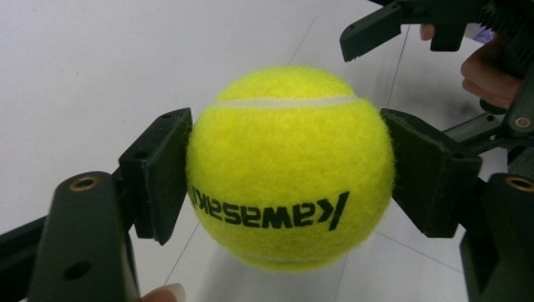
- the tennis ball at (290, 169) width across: 62 millimeters
